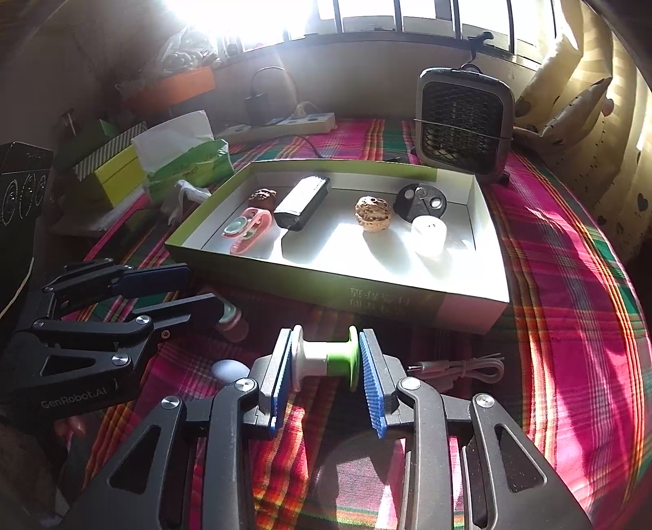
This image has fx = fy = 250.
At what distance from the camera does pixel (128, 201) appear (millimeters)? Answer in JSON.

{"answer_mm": 375}

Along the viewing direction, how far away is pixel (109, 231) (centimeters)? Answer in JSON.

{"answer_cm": 29.7}

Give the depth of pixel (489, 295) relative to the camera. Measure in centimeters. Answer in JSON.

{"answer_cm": 10.5}

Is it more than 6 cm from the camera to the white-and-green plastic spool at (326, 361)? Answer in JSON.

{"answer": true}

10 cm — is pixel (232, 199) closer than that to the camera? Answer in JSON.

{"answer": false}

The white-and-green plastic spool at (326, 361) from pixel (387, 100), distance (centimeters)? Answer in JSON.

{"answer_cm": 58.7}

